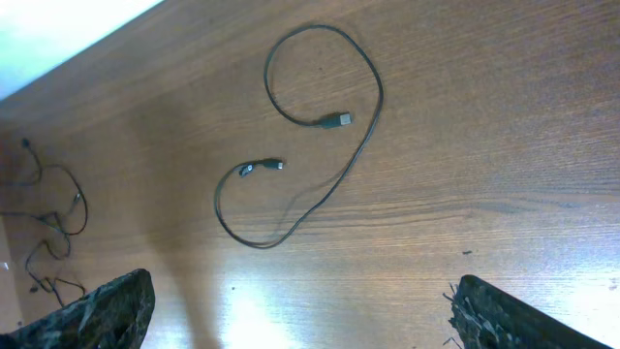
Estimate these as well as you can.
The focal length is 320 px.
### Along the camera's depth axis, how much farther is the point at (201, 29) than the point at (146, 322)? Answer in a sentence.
Relative to the point at (146, 322), the point at (201, 29) is further back by 41 cm.

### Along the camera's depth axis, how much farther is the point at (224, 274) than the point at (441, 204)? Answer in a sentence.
Relative to the point at (441, 204), the point at (224, 274) is further back by 15 cm.

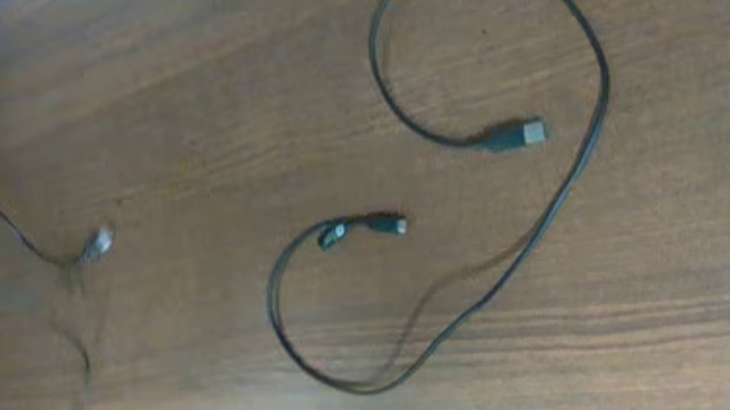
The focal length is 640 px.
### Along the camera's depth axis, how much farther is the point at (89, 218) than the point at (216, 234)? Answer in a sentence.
Relative to the point at (216, 234), the point at (89, 218) is further back by 9 cm.

